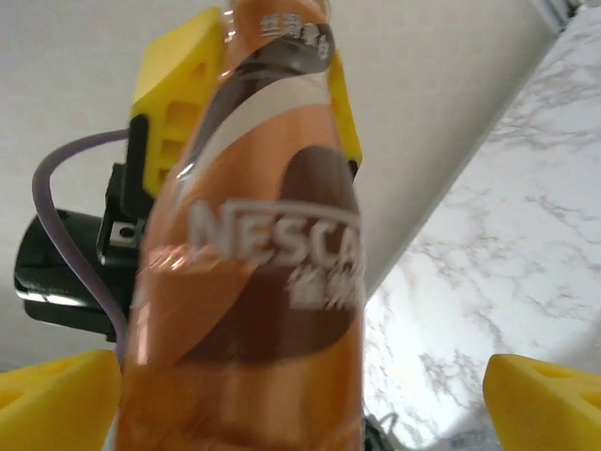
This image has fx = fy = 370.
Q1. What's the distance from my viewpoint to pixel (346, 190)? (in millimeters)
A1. 90 millimeters

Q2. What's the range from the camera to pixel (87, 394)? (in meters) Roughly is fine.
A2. 0.08 meters

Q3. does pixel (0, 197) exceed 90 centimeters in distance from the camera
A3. No

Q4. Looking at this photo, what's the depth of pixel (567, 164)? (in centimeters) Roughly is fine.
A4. 48 centimeters

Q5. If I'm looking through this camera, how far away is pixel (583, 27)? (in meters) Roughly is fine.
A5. 0.57 meters

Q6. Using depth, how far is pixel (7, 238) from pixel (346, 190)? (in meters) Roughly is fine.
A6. 0.59 meters

